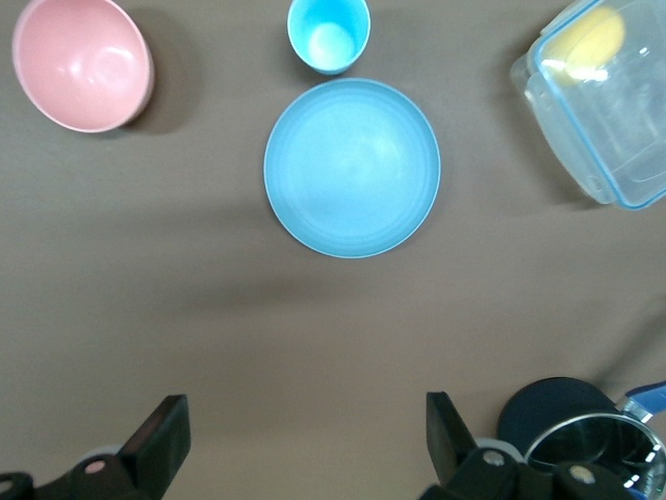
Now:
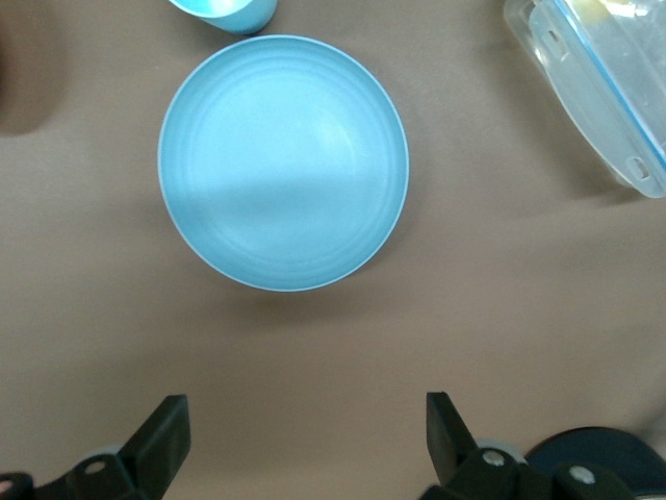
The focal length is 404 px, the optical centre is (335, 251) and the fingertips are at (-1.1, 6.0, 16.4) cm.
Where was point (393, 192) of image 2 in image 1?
[426, 193]
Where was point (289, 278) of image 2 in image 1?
[348, 249]
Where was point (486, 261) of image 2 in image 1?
[488, 247]
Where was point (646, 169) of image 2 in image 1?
[599, 184]
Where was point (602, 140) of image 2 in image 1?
[571, 163]
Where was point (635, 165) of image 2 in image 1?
[592, 181]
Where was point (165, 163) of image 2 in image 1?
[269, 162]
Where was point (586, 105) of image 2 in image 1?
[561, 140]
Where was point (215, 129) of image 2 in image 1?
[304, 140]
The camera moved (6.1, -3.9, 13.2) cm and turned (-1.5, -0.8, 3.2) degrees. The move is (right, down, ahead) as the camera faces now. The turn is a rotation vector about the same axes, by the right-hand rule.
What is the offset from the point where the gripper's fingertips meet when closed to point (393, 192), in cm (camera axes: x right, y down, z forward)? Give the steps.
Same point in image 1: (426, 193)
Lens distortion: small
Corrected for the turn = (426, 193) rotated by (1.5, 0.8, -3.2) degrees = (429, 177)
Shift in x = 429 − 393 = 36 px
Pixels from centre = 429 − 335 = 94 px
Depth = (focal length × move right − pixels from centre × move ahead) / shift = (404 × 6.1 − 94 × 13.2) / 36 = (2464.4 − 1240.8) / 36 = 1223.6 / 36 = 34.0 cm
Right of the camera = (x − centre x) × depth / focal length = (393 − 335) × 34.0 / 404 = 4.9 cm
Down from the camera = (y − centre y) × depth / focal length = (192 − 251) × 34.0 / 404 = -5.0 cm
From the fingertips = (right, down, depth) − fingertips = (4.9, -5.0, 34.0) − (-1.1, 6.0, 16.4) = (6.0, -11.0, 17.6) cm
Would the fingertips close on that exact spot? no
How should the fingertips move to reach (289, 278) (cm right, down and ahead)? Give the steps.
Same point in image 1: (348, 249)
Lens distortion: small
Corrected for the turn = (348, 249) rotated by (1.5, 0.8, -3.2) degrees = (353, 238)
Shift in x = 353 − 289 = 64 px
Pixels from centre = 353 − 335 = 18 px
Depth = (focal length × move right − pixels from centre × move ahead) / shift = (404 × 6.1 − 18 × 13.2) / 64 = (2464.4 − 237.6) / 64 = 2226.8 / 64 = 34.8 cm
Right of the camera = (x − centre x) × depth / focal length = (289 − 335) × 34.8 / 404 = -4.0 cm
Down from the camera = (y − centre y) × depth / focal length = (278 − 251) × 34.8 / 404 = 2.3 cm
From the fingertips = (right, down, depth) − fingertips = (-4.0, 2.3, 34.8) − (-1.1, 6.0, 16.4) = (-2.9, -3.7, 18.4) cm
Would the fingertips close on that exact spot? no
